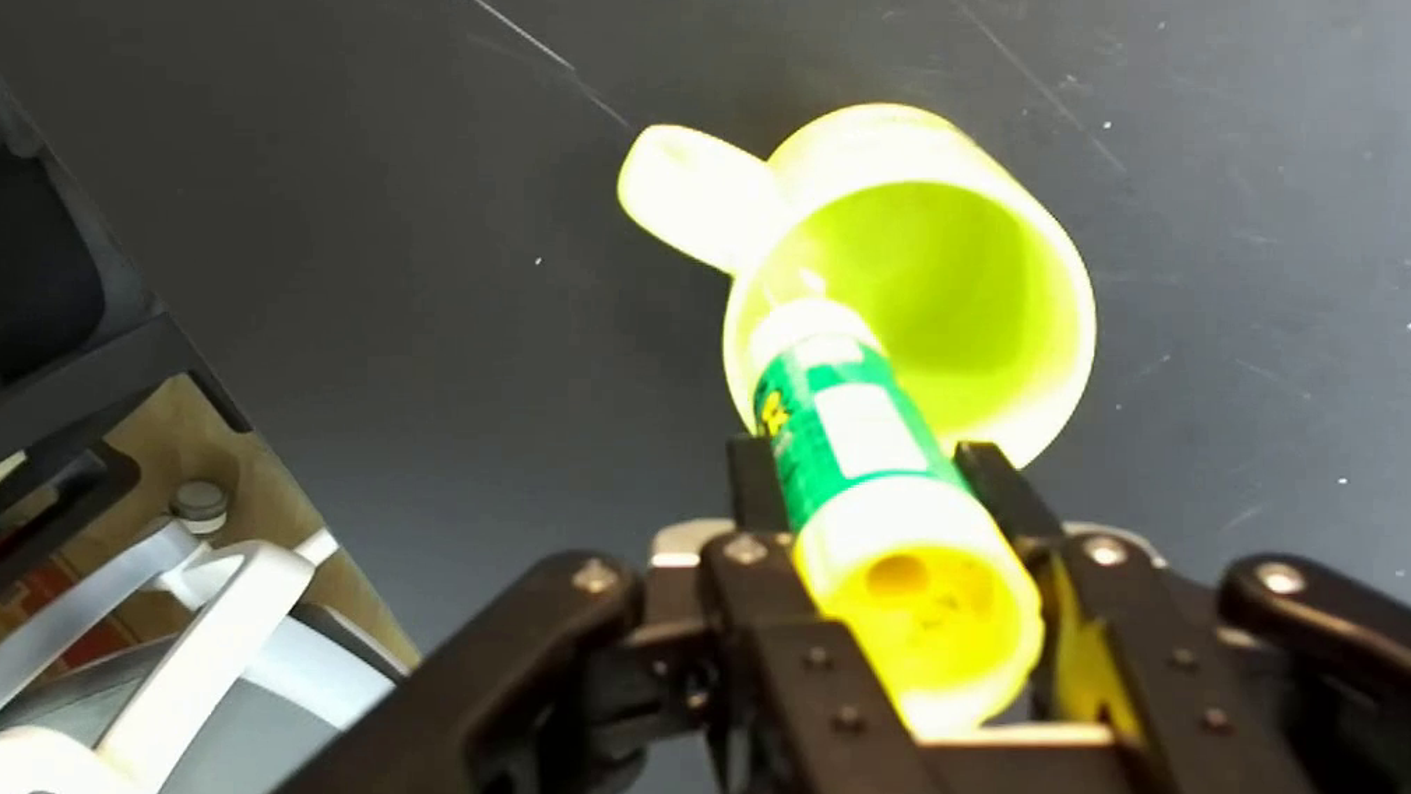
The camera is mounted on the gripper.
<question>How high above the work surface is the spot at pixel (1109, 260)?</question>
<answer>0 mm.</answer>
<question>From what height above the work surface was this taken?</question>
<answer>319 mm.</answer>
